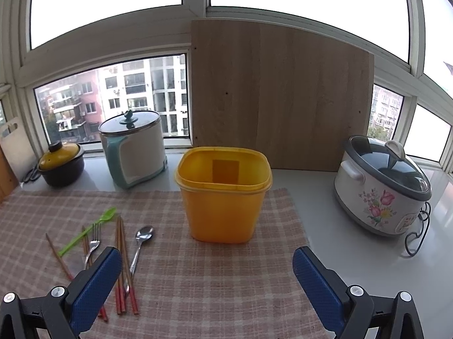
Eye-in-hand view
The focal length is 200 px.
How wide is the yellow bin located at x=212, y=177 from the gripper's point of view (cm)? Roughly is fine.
roughly 12 cm
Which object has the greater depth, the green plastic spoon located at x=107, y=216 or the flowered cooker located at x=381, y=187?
the green plastic spoon
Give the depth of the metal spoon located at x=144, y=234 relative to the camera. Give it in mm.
roughly 379 mm
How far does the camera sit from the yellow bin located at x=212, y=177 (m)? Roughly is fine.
roughly 0.39 m
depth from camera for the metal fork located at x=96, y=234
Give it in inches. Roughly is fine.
roughly 15 in
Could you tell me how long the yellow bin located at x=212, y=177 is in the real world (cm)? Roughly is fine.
roughly 17 cm
